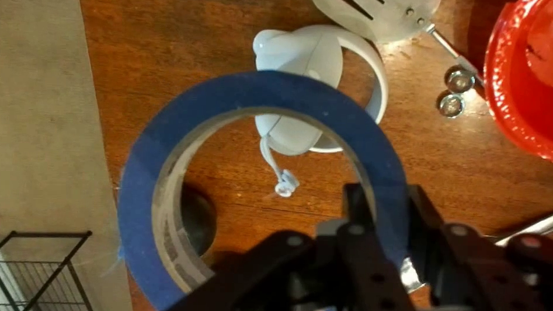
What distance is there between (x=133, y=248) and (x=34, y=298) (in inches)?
54.19

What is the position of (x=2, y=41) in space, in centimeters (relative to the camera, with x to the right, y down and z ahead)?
(-72.1, -30.0, 119.0)

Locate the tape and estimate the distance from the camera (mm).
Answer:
(139, 206), 159 mm

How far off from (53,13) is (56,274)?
0.789 meters

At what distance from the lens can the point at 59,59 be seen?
1189mm

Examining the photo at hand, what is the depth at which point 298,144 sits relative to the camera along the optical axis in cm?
22.4

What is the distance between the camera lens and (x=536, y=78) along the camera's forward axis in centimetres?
30.1

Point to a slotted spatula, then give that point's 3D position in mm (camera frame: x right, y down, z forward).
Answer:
(386,2), at (73, -101, 283)

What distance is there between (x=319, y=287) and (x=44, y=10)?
1.235m

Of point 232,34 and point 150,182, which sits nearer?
point 150,182

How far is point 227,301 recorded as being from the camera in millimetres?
95

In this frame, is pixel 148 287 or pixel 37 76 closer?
pixel 148 287

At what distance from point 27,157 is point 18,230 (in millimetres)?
321

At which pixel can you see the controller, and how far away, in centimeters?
[296,58], 29.0 centimeters

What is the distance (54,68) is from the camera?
1206 mm

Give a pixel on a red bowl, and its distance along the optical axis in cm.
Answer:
(515,102), 27.1 cm

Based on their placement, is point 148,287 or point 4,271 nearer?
point 148,287

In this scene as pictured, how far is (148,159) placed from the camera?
0.158 metres

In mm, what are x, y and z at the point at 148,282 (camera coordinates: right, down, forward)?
(-48, 48, 162)

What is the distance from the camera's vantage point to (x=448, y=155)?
1.127ft

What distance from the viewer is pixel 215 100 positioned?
0.154 m
